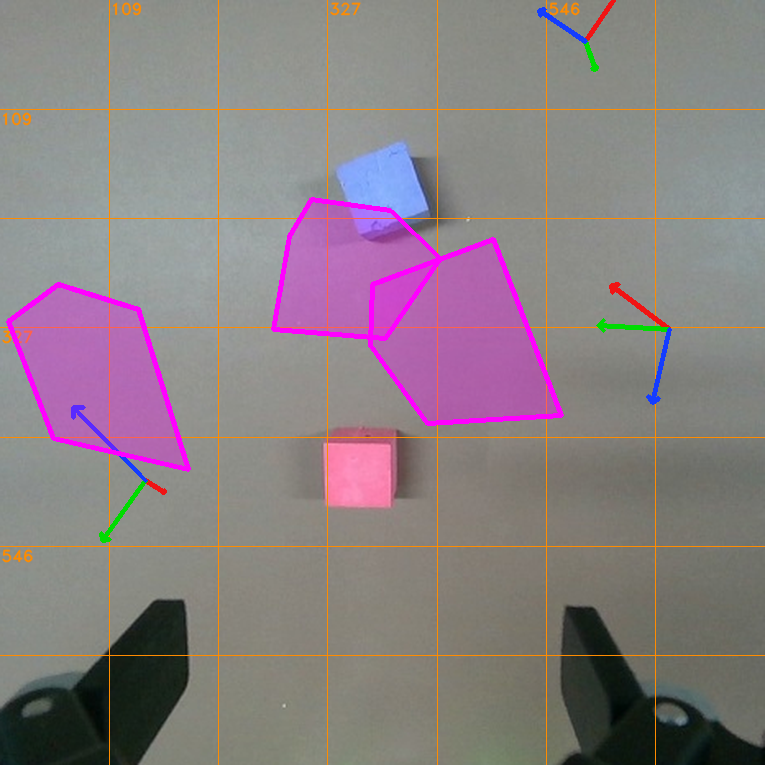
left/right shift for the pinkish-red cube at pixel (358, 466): left by 4.1 cm
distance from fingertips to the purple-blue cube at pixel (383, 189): 42.6 cm
